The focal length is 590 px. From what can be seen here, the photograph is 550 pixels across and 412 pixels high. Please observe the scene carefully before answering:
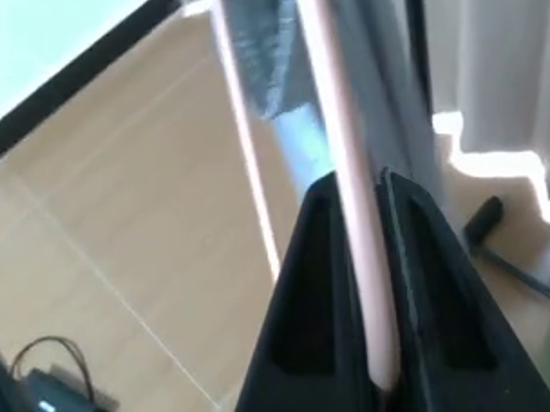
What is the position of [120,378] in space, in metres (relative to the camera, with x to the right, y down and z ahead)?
(-0.329, 0.372, 1.295)

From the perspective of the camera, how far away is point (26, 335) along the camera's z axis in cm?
143.4

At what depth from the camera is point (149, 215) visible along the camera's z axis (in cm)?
149.5

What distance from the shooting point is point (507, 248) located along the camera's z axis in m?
1.07

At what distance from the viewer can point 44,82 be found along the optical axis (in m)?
1.80

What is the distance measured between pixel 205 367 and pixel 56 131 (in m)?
0.90

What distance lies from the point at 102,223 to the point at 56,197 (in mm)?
186

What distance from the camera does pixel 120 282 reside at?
142.3 cm

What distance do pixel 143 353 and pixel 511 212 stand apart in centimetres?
82.3

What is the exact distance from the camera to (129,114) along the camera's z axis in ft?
5.54

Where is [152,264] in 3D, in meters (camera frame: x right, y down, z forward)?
(-0.284, 0.138, 1.419)

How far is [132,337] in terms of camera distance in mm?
1340

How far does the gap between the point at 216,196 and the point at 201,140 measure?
183mm

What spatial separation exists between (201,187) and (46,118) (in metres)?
0.65

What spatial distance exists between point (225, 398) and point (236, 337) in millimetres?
127

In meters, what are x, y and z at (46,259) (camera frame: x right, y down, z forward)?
(-0.572, 0.135, 1.536)

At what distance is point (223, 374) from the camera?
1221 mm

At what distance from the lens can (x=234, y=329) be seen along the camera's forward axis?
4.146ft
